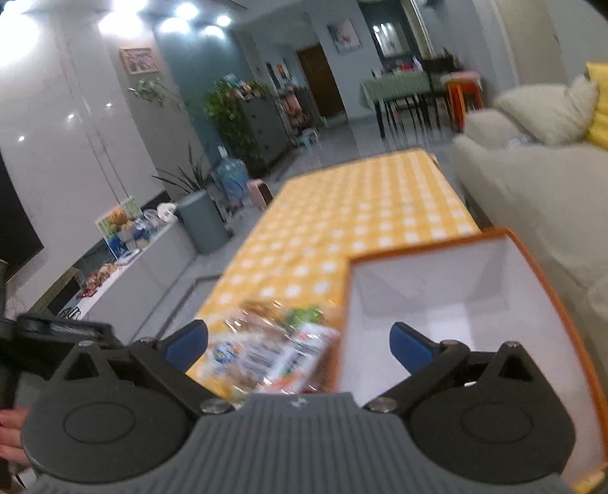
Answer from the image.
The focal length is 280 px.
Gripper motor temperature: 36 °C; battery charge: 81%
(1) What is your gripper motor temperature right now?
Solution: My gripper motor temperature is 36 °C.
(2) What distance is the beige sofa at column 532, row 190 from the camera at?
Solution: 0.52 m
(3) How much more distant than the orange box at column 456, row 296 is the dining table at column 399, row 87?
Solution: 2.27 m
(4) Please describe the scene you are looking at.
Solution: You are looking into a bright living space with a shiny floor, where a long table with a yellow and white cloth holds some plastic packets and an open box with a white inside. A pale sofa is on the right, and plants and a low white unit are on the left. Farther back is another table with a green cloth and some chairs.
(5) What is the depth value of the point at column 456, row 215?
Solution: 0.53 m
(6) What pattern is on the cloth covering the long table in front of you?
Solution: Checkered
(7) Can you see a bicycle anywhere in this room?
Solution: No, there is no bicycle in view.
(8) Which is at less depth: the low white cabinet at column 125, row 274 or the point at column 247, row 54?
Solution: the low white cabinet at column 125, row 274
